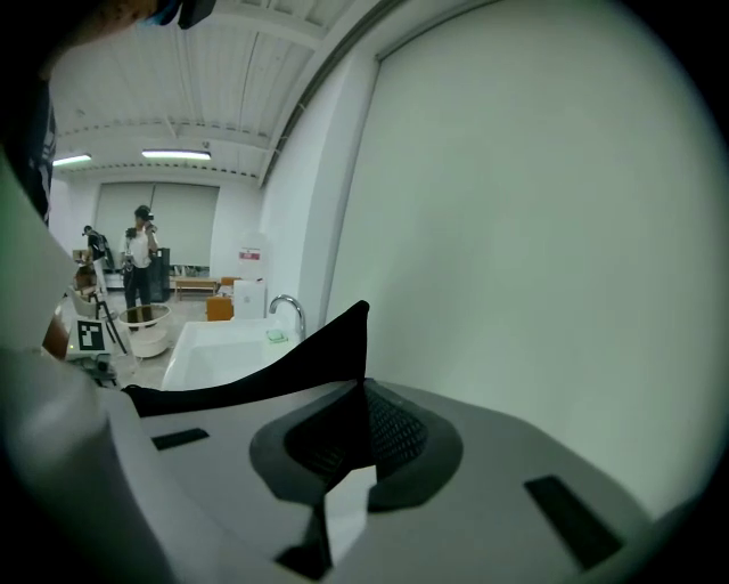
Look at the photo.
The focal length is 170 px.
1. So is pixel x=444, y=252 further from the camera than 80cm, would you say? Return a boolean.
False
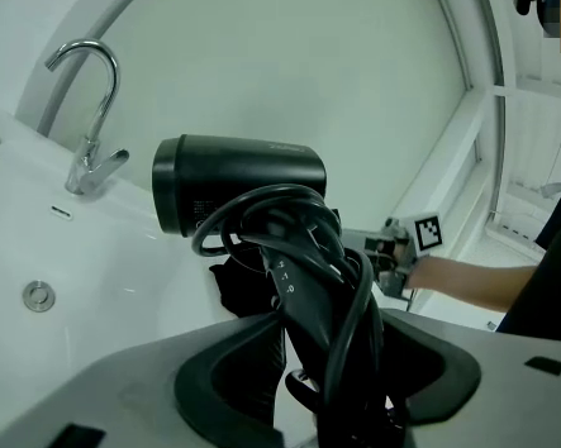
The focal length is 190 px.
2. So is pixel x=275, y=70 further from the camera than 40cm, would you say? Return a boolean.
True
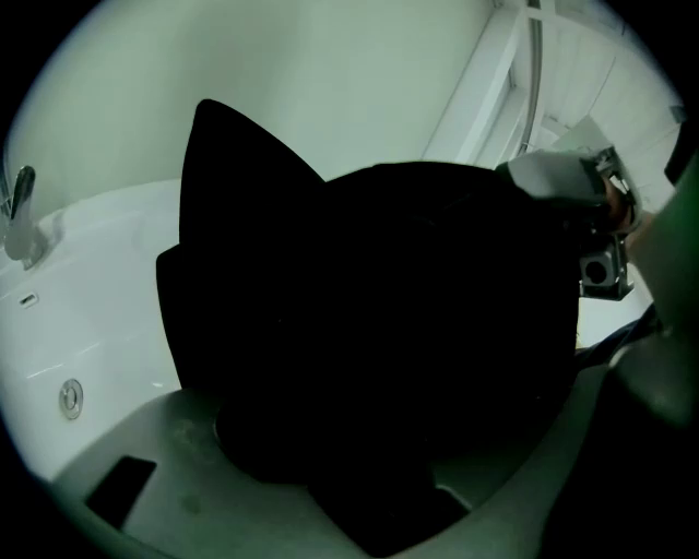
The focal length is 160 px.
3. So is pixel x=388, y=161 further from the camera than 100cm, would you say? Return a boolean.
False
